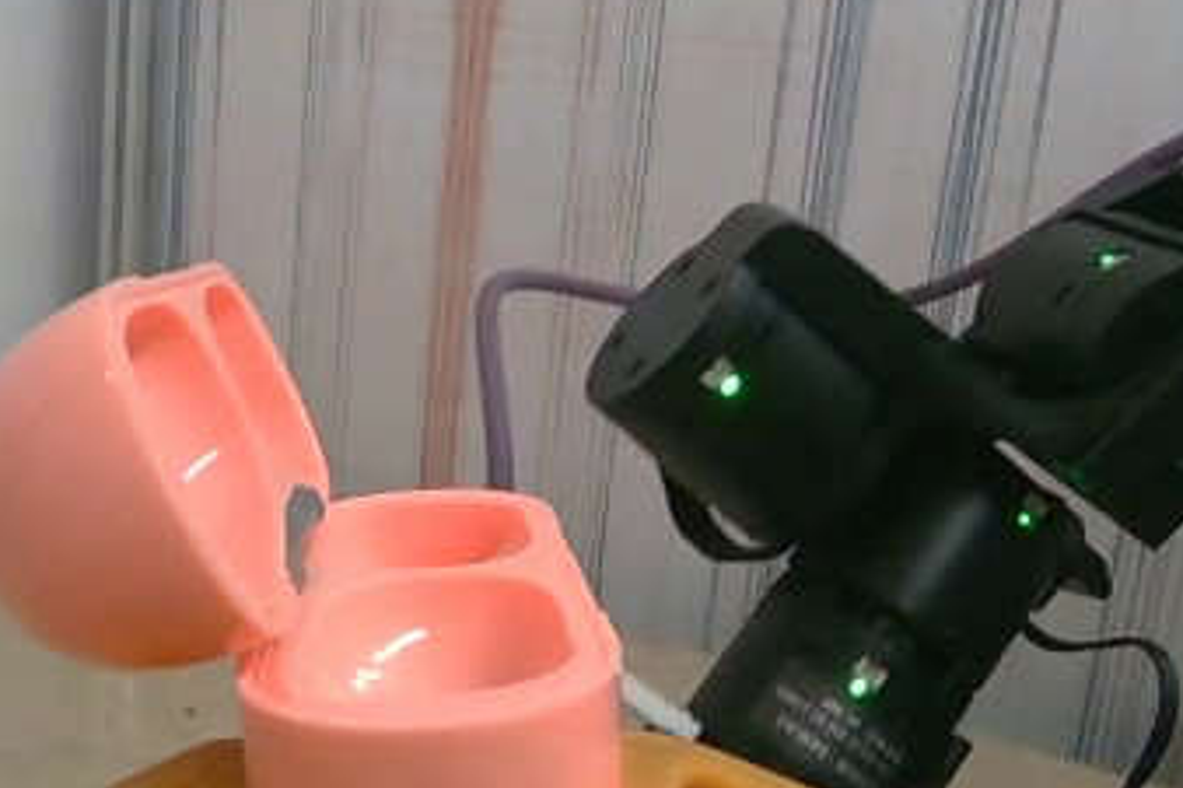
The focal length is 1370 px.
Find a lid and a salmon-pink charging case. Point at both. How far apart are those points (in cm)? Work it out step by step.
Lid: pixel (141, 457), depth ≈ 7.3 cm
Salmon-pink charging case: pixel (421, 639), depth ≈ 7.7 cm
Offset in the image plane ≈ 1.8 cm
Depth offset = 7.7 - 7.3 = 0.4 cm
Distance = √(offset in the image plane² + depth offset²) = √(1.8² + 0.4²) = 1.8 cm
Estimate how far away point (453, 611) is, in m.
0.077
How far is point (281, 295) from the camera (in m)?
0.948
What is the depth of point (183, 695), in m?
0.676
